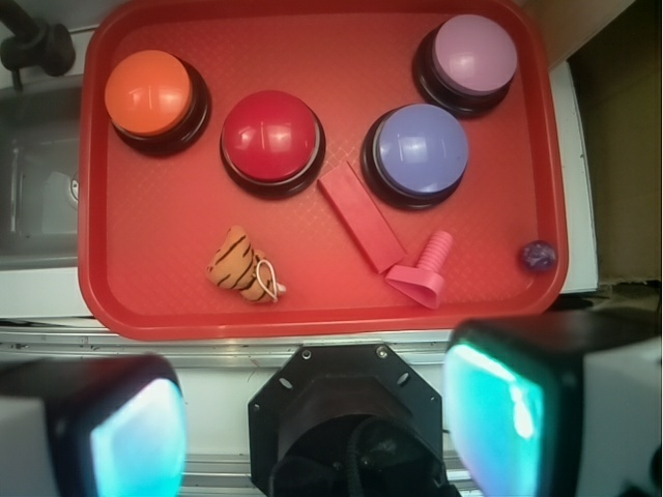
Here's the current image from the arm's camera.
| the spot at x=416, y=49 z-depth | 0.309 metres |
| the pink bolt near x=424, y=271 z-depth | 0.257 metres |
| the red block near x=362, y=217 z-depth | 0.283 metres |
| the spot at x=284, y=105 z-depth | 0.268 metres |
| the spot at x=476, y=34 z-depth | 0.276 metres |
